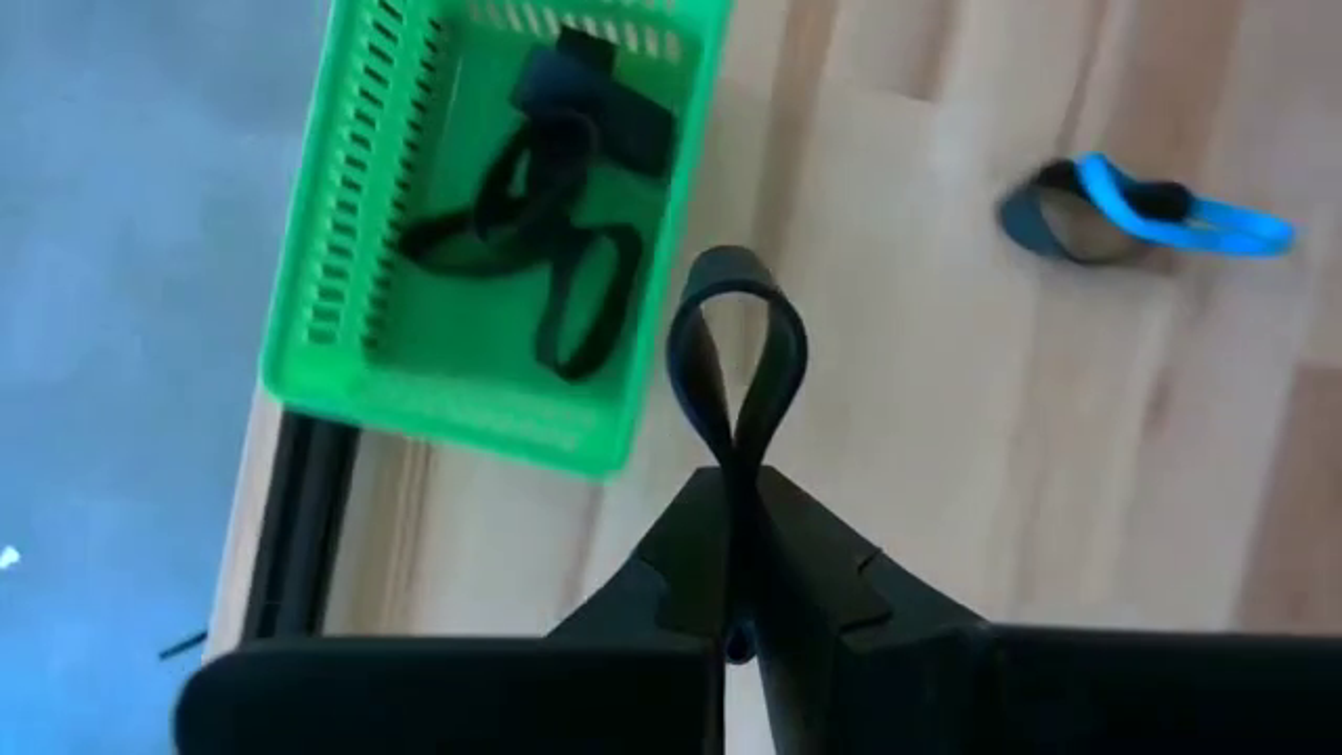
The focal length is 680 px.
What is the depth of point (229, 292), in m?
1.140
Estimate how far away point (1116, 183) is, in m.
0.204
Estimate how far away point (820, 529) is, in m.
0.081
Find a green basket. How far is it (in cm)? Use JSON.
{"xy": [399, 344], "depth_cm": 24.4}
